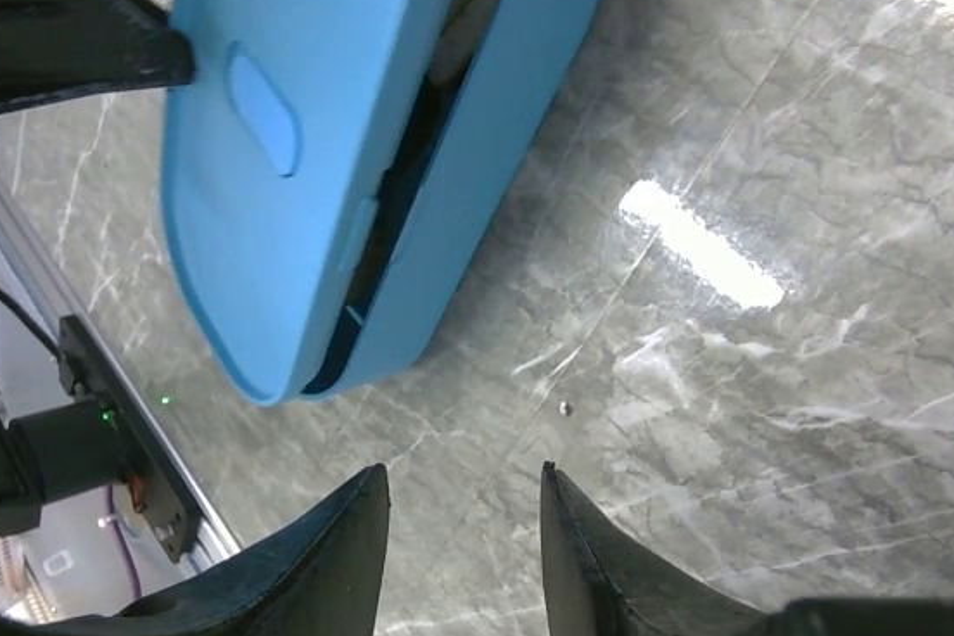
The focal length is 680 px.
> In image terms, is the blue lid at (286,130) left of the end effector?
Yes.
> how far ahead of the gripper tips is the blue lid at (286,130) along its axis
The approach-axis offset between the TCP and the blue lid at (286,130) is 8.9 cm.
